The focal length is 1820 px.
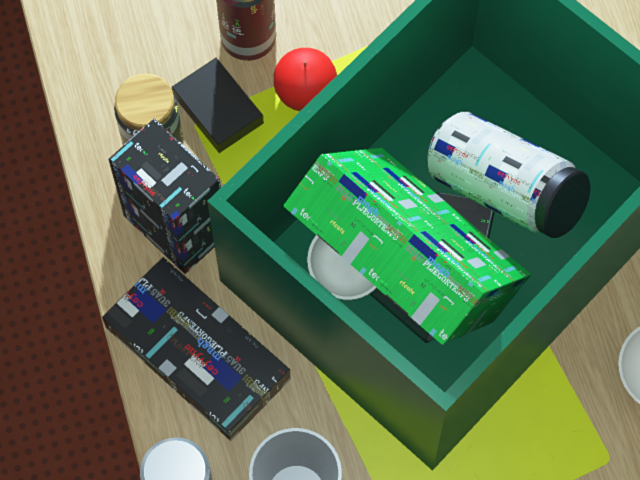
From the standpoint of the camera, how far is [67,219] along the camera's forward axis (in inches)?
116.03

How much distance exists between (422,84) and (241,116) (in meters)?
0.198

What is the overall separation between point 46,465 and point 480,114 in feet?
3.670

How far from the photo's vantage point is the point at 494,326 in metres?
1.896

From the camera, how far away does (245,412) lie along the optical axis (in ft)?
6.002

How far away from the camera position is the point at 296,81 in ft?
6.352

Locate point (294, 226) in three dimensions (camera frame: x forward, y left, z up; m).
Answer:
(1.938, 0.027, 0.014)

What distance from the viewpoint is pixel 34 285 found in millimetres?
2906

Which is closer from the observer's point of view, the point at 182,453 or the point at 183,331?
the point at 182,453

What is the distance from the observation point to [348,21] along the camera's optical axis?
2031 mm

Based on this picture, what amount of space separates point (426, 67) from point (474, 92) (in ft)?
0.281

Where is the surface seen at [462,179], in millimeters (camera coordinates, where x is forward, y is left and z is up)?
(1782, -139, 59)

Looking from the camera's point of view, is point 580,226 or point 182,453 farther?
point 580,226

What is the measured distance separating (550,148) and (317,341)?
363mm

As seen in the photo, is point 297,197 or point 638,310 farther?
point 638,310

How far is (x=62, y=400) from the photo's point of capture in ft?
9.308

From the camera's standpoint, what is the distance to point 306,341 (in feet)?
6.015

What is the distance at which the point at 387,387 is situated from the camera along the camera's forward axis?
1730mm

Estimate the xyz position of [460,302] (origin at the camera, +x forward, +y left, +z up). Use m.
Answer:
(1.633, -0.126, -0.056)

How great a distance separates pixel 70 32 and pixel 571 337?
64.7 centimetres

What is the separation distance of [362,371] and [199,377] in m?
0.185
